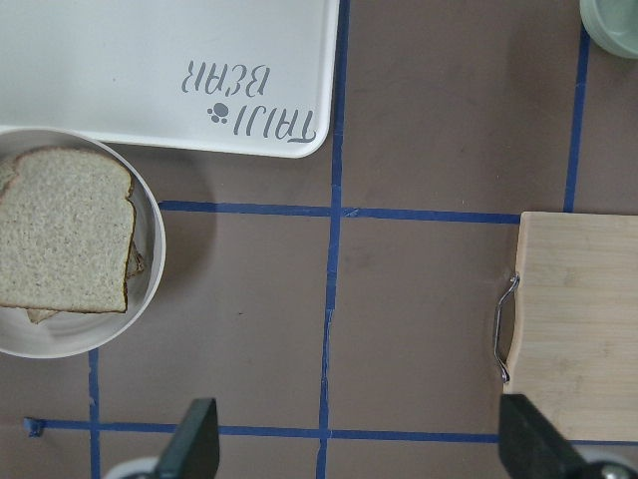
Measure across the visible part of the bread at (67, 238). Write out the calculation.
Actual size ≈ 14.1 cm
Edges: (67, 148), (67, 310)
Size in the image = 310 - 148 = 162 px
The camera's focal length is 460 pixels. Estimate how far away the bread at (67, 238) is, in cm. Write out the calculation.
Depth = focal length · actual size / size in the image = 460 · 14.1 / 162 = 40.0 cm
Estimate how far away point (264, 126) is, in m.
0.455
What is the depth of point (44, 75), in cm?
44.5
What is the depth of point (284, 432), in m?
0.496
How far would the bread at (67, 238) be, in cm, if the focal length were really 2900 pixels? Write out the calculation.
Depth = focal length · actual size / size in the image = 2900 · 14.1 / 162 = 252.4 cm
